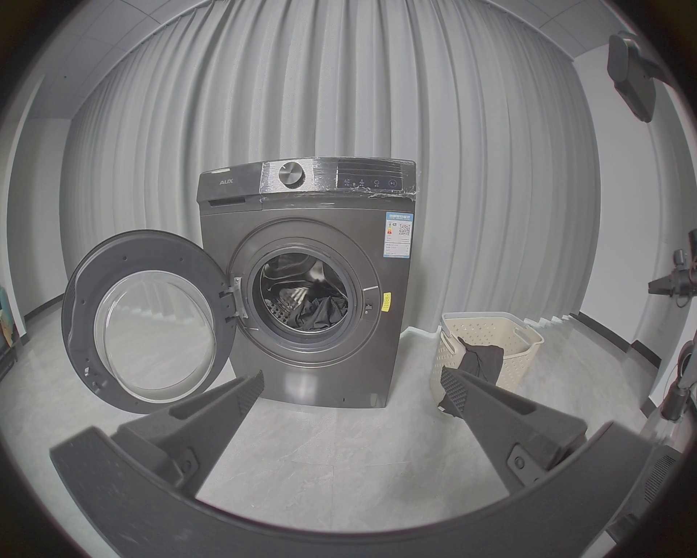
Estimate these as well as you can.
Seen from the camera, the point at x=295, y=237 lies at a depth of 0.466 meters.
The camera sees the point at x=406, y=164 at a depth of 0.394 meters.
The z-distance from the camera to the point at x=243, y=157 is 0.855 meters.
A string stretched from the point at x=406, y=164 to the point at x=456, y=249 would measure 0.811 meters.
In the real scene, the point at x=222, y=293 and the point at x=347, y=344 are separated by 0.387 meters, point to point.
